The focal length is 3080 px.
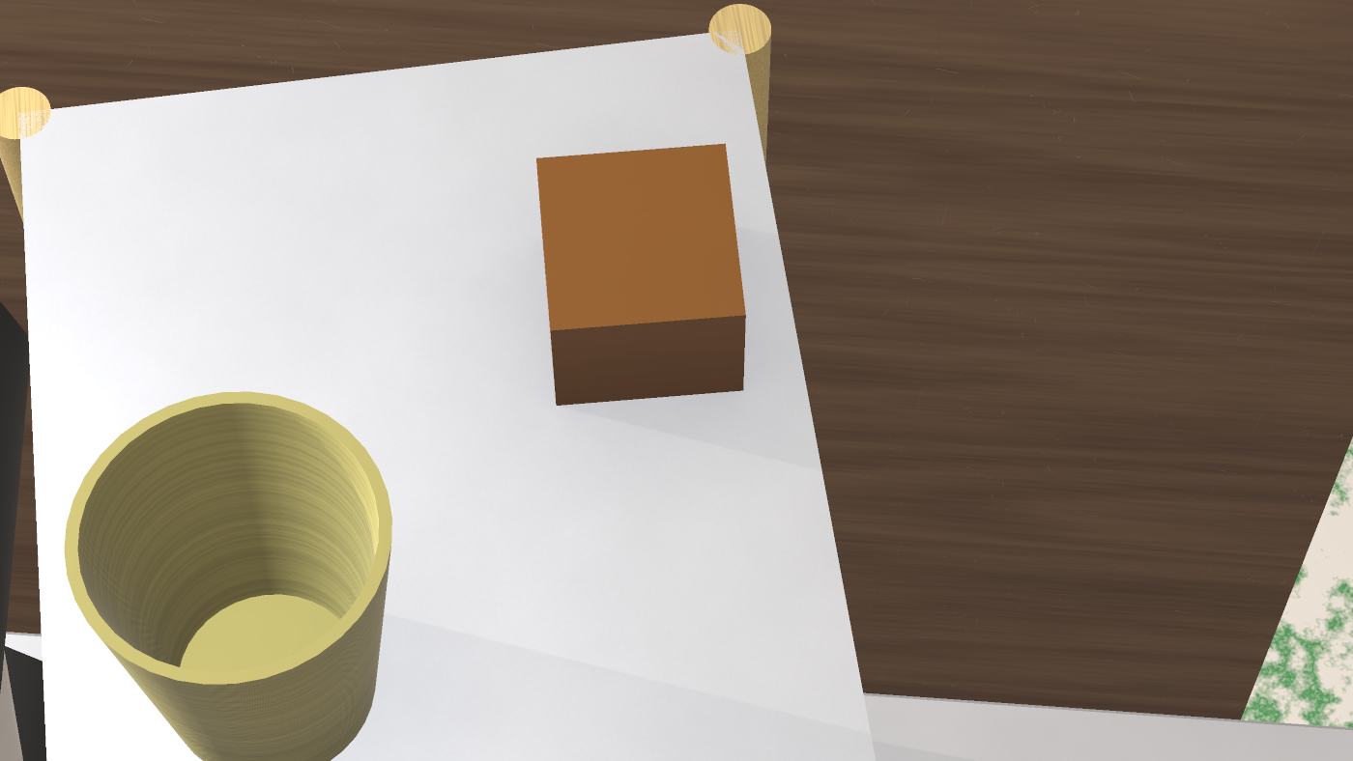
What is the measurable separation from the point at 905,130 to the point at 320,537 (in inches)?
26.76

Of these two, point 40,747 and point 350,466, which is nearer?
point 350,466

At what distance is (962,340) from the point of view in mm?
1527

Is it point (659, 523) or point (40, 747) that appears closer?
point (659, 523)

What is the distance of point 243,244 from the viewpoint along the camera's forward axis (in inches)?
32.16

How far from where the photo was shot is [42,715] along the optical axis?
112.3 centimetres

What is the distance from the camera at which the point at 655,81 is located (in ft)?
2.764

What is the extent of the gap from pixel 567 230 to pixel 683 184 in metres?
0.032

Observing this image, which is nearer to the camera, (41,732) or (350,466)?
(350,466)

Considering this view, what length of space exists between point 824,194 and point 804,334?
0.129m

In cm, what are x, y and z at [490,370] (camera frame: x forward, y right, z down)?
(79.8, -4.8, -0.3)

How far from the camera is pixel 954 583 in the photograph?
1.766m

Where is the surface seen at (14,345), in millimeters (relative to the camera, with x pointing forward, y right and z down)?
(916, -197, -10)

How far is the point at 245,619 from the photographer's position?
29.86 inches

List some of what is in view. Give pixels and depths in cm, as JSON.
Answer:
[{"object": "cup", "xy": [239, 573], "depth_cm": 75.2}]

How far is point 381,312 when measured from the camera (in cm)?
80.6

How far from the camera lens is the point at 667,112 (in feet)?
2.747

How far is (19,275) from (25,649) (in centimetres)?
30.0
